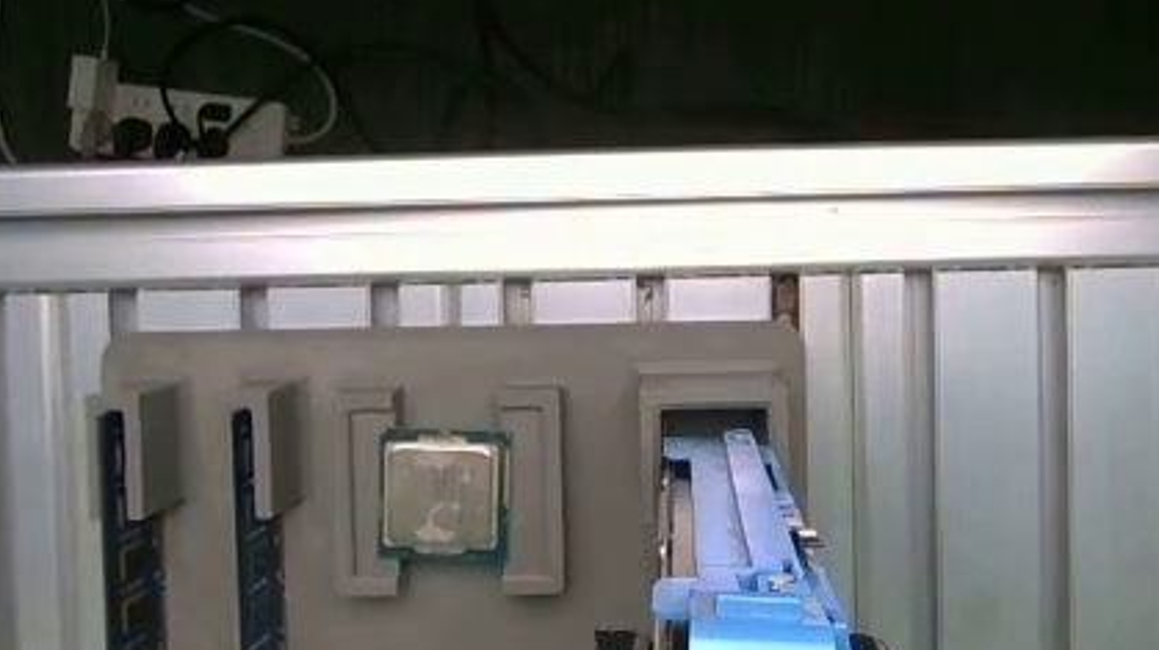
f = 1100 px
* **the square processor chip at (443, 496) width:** 35 millimeters
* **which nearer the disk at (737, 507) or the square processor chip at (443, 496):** the disk
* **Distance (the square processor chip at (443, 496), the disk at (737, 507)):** 134 millimeters
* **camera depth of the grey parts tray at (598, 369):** 319 millimeters
